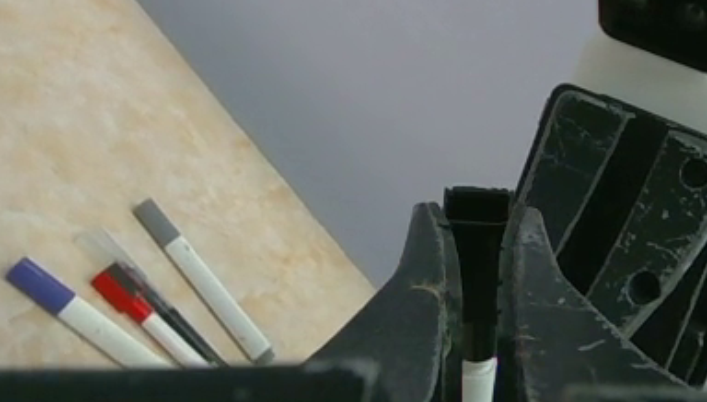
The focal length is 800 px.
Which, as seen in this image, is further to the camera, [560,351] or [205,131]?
[205,131]

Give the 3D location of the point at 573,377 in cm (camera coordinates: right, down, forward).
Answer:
(2.0, 1.6, 7.3)

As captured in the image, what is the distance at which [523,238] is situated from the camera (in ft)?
0.393

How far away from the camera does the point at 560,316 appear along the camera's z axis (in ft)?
0.296

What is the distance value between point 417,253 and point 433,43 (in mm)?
597

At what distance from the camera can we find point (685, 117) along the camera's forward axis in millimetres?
217

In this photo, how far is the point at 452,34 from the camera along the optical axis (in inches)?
26.95

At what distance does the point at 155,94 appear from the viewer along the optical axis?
2.040 feet

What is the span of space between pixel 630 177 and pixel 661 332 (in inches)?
1.66

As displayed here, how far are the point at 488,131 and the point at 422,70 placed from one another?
3.18 inches

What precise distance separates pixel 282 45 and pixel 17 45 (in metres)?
0.258

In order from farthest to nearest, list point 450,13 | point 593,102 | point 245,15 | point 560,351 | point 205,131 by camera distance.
point 245,15 → point 450,13 → point 205,131 → point 593,102 → point 560,351

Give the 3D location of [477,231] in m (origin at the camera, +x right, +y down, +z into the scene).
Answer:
(0.020, 0.005, 0.128)

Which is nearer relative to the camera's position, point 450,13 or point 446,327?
point 446,327

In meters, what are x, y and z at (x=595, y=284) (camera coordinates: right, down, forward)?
(0.062, 0.022, 0.199)

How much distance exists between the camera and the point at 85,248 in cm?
46.2

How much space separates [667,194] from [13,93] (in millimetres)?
421

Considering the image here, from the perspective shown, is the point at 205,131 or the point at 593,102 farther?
the point at 205,131

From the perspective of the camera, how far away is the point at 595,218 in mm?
209

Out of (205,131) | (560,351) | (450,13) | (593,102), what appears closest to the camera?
(560,351)

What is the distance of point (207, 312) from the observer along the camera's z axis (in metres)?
0.497

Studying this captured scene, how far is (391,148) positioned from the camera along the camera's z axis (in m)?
0.722

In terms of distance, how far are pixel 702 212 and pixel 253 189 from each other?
0.468 m
